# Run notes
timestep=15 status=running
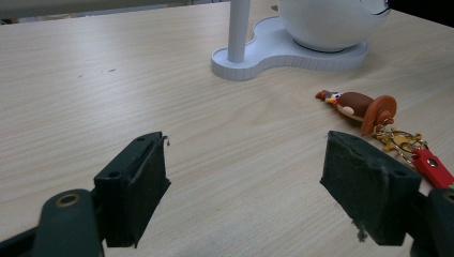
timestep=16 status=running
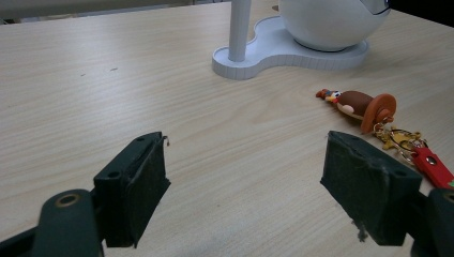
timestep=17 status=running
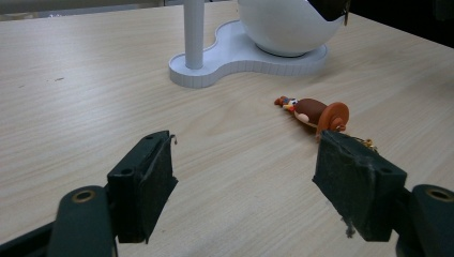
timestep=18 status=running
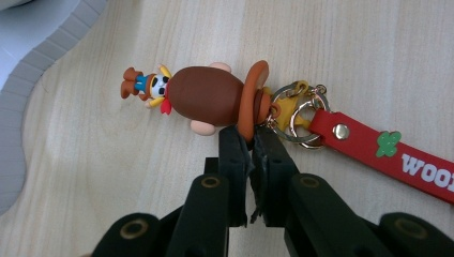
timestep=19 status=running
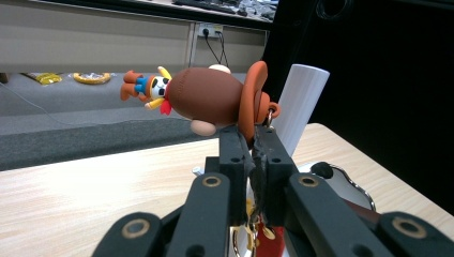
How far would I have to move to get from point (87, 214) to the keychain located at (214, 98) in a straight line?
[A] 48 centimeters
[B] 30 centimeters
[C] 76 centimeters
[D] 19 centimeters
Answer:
B
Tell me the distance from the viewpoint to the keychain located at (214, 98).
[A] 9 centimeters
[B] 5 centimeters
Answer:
A
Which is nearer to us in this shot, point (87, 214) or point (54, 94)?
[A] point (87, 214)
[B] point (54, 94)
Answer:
A
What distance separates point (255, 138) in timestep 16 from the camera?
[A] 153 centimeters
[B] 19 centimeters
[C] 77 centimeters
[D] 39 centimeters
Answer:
B
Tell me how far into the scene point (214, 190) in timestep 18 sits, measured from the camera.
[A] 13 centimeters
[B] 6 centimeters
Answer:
B
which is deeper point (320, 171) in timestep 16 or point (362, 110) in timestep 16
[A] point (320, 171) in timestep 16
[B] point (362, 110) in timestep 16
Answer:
B
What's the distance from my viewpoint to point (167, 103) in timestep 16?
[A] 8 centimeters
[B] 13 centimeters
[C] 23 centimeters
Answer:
C
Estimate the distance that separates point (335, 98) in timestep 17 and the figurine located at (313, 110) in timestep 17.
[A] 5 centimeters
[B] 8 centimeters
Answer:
B
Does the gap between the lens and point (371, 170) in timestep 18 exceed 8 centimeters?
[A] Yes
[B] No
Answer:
A
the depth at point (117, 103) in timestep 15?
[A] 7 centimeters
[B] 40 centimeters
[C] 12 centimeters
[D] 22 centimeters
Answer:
D
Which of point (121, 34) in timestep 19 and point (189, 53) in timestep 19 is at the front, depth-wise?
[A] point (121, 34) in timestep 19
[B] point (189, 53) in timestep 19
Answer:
A
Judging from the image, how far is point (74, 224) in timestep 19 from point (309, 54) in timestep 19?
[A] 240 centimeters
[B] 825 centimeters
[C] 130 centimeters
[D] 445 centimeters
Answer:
C
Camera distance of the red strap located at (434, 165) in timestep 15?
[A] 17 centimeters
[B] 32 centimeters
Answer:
A
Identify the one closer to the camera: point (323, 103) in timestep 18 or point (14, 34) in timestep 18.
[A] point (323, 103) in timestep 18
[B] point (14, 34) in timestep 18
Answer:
A
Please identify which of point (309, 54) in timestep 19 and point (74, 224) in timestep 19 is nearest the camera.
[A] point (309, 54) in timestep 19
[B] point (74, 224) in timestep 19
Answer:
B
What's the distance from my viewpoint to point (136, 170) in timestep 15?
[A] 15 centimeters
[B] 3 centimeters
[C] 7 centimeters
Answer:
C
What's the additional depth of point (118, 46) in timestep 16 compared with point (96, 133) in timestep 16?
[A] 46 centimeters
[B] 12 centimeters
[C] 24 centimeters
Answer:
B
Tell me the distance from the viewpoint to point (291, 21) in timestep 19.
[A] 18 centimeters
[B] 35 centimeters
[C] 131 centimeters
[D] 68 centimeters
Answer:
C
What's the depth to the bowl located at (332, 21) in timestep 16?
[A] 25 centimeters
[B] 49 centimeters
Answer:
A
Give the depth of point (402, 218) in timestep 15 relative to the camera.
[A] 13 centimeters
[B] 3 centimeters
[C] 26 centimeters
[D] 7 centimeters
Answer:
D
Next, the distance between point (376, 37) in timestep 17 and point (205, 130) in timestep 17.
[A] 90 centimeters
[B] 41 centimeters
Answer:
B
